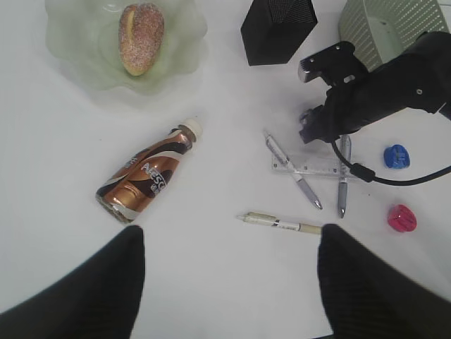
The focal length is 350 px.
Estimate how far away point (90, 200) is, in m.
0.458
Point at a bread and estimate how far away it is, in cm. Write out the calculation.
Location: (141, 24)
Endpoints: (119, 39), (161, 39)
Size in the image = 161 - 119 = 42 px
Real size ≈ 5.7 cm
Distance = focal length * real size / size in the image = 350 * 5.7 / 42 = 47.5 cm
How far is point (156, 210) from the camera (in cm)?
47.4
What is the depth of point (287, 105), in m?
0.574
